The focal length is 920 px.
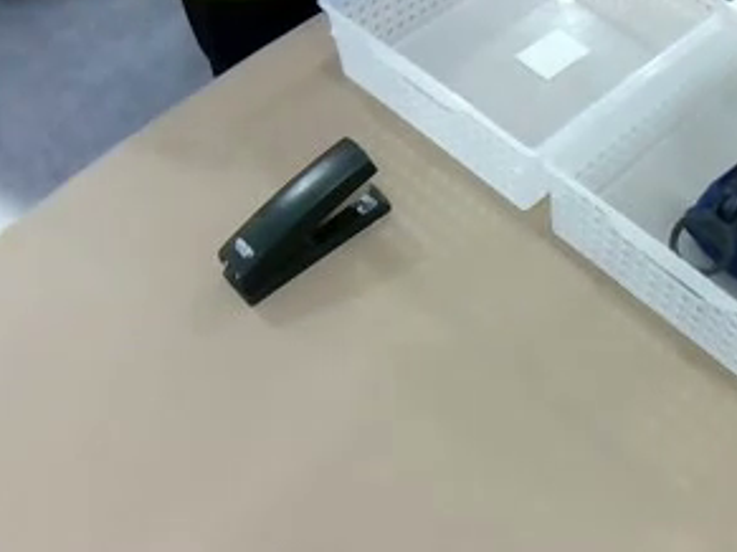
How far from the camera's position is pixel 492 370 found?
559 millimetres

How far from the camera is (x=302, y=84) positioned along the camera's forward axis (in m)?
0.703

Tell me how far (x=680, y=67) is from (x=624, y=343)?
205 mm

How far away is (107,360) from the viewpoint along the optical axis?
0.585 m

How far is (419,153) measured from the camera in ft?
2.158

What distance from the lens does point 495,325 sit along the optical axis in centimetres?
57.7

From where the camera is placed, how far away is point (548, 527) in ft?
1.645

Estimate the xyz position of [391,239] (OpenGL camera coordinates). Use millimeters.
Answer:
(15, 25, -619)

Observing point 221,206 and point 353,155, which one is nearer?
point 353,155

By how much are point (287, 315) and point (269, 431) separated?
81 mm

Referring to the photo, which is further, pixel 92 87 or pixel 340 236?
pixel 92 87

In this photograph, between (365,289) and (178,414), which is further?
(365,289)

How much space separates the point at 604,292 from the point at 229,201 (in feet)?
0.876

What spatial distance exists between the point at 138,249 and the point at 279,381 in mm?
149

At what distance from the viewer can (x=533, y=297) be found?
58.6cm

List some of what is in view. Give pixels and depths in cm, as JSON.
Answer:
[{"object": "stapler", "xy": [307, 219], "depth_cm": 57.9}, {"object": "tan table", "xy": [464, 505], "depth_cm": 51.4}]

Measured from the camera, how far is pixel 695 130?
653 mm

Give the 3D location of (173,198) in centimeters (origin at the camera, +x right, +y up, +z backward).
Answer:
(-14.1, 5.6, -65.3)
